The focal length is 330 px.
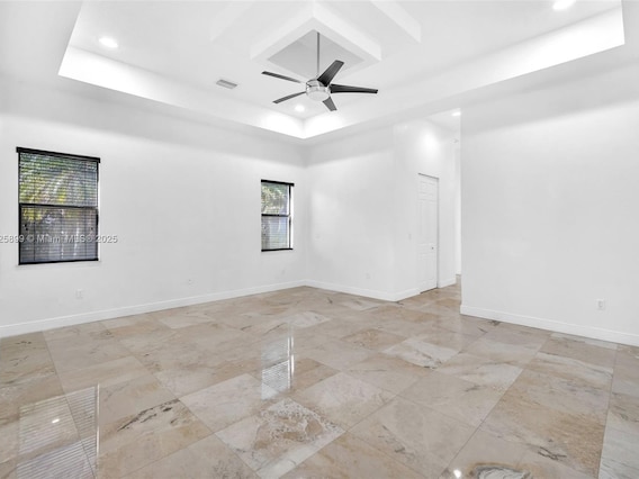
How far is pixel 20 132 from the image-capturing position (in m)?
4.37

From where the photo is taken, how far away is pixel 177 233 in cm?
570

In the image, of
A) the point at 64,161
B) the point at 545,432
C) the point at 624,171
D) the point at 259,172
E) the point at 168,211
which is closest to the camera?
the point at 545,432

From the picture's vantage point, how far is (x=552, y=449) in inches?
79.1

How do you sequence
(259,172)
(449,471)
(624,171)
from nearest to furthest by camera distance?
(449,471) → (624,171) → (259,172)

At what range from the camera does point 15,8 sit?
3.06m

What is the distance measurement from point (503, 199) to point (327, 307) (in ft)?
10.5

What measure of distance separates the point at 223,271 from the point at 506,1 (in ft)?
18.5

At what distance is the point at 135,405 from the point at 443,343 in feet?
10.3

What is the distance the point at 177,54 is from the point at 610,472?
224 inches

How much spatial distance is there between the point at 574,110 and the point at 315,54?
3378mm

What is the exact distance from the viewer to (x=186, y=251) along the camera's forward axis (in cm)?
581

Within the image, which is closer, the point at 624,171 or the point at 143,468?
the point at 143,468

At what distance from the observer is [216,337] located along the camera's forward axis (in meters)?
4.18

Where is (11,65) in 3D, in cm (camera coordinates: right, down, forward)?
(-351, -199, 395)

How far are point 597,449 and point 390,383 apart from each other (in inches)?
56.2

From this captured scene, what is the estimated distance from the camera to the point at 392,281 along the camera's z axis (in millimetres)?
6077

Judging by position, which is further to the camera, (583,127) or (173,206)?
(173,206)

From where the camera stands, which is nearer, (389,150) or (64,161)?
(64,161)

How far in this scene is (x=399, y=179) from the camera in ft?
20.2

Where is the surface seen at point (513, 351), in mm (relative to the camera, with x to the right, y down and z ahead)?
(2158, 1240, 3591)

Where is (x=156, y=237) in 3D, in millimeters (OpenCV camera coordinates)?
(-2615, -29, 5484)

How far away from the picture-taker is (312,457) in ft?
6.54
